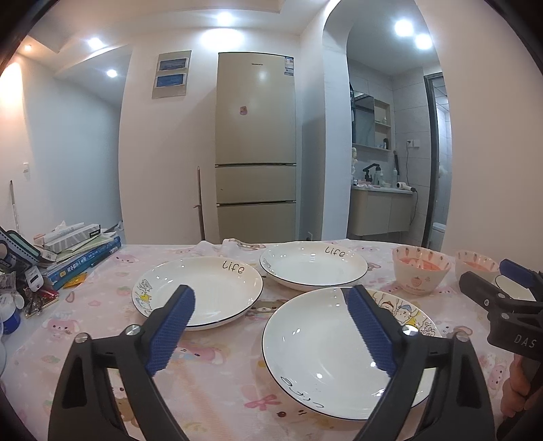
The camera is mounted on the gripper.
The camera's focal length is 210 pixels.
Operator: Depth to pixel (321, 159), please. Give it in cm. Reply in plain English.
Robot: Pixel (321, 159) is at a depth of 149.6 cm.
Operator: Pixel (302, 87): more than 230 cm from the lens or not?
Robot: No
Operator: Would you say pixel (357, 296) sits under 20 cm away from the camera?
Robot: Yes
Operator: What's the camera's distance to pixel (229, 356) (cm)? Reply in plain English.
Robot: Along the camera's viewing axis, pixel (229, 356) is 19.4 cm out.
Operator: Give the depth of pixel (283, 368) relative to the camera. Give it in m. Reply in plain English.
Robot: Pixel (283, 368) lies at roughly 0.163 m from the camera.
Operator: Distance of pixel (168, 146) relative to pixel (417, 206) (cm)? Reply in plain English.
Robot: Going straight from pixel (417, 206) to pixel (168, 146) covers 250.1 cm.
